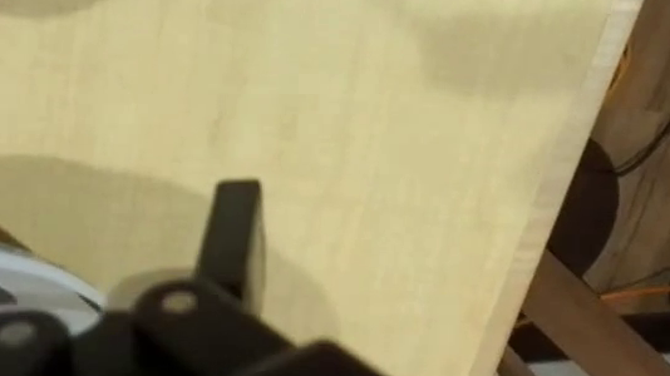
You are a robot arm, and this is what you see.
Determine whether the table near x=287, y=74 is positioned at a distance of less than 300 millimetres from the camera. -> No
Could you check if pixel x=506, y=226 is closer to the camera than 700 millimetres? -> Yes
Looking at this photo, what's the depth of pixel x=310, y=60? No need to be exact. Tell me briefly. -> 370 millimetres from the camera.
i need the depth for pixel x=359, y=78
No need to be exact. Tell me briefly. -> The camera is 383 millimetres from pixel x=359, y=78.
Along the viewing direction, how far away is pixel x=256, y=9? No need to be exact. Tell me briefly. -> About 350 millimetres from the camera.
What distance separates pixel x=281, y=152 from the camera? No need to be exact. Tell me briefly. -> Its depth is about 389 millimetres.
